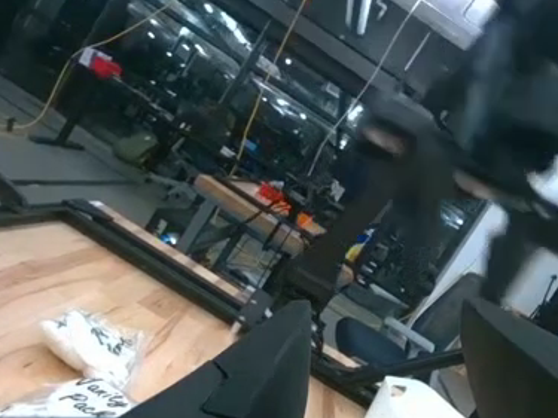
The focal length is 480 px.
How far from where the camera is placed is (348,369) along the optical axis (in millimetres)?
768

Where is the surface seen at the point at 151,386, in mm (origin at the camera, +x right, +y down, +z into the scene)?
(-127, 178, 497)

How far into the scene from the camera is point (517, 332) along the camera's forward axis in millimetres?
79

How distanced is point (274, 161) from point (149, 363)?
3.776 meters

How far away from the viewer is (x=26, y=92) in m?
4.450

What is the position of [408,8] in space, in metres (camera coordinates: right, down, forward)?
(1.132, -1.748, 4.156)

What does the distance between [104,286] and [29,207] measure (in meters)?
0.153

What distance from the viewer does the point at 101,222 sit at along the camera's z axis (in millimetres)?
808

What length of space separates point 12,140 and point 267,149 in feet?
6.321

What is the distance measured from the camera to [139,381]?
49.5cm

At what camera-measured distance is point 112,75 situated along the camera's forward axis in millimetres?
4147

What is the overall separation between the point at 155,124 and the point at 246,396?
4.432 m

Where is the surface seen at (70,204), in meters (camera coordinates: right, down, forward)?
(-0.318, -0.005, 0.801)

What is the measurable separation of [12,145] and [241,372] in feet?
14.239

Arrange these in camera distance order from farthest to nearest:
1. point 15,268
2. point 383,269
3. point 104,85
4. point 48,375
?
point 104,85
point 383,269
point 15,268
point 48,375

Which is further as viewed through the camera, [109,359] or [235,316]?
[235,316]

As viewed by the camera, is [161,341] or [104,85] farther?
[104,85]

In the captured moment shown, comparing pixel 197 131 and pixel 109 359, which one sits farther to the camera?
pixel 197 131

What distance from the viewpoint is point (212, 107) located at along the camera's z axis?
14.199 feet

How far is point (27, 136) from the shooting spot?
4.247m

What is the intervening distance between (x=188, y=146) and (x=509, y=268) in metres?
4.168

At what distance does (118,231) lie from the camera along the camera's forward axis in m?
0.816

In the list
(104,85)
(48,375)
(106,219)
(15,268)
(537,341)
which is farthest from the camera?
(104,85)
